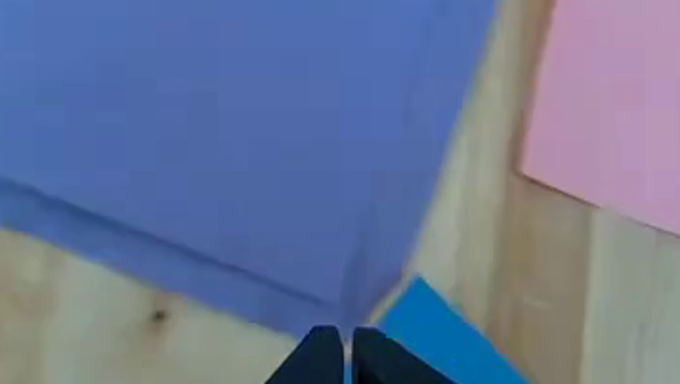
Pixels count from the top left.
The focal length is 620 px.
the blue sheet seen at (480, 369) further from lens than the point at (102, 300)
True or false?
true
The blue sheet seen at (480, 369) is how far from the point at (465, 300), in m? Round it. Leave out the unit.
0.02
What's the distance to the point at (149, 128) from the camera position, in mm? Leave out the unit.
133
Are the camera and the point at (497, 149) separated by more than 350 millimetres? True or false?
false
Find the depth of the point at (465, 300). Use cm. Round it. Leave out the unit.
16
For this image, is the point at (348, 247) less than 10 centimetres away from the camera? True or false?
false
